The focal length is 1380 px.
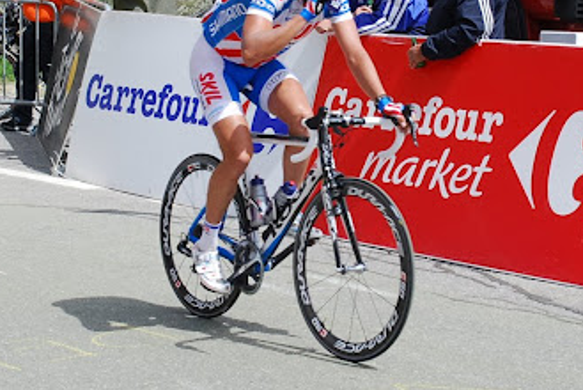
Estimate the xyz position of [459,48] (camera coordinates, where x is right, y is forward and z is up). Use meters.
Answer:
(0.98, 8.07, 0.85)

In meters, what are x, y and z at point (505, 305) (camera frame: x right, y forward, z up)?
(1.09, 7.03, -0.56)

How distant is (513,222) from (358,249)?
2.34 meters

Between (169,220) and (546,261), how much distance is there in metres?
2.19

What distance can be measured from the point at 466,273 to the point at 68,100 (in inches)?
188

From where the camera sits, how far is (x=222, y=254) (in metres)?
6.33

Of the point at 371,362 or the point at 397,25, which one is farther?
the point at 397,25

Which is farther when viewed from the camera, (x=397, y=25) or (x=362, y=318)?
(x=397, y=25)

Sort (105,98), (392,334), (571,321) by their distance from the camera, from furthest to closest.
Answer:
(105,98) → (571,321) → (392,334)

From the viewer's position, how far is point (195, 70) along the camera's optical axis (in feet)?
20.6

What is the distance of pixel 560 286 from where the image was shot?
296 inches

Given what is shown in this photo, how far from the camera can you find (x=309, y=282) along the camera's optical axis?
5.90 meters

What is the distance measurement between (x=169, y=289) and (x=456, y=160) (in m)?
1.98

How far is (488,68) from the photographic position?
8.02 metres

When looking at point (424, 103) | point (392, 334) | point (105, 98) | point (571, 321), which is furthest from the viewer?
point (105, 98)

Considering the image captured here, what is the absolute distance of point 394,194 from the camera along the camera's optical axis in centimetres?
839

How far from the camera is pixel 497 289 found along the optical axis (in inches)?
291

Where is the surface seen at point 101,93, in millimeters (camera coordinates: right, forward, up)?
(-1485, 10817, 798)

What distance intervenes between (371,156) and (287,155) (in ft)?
8.13

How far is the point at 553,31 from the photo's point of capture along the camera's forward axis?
32.5 ft

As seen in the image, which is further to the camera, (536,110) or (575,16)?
(575,16)

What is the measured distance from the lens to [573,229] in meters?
7.54

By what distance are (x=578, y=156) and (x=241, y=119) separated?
7.59 feet
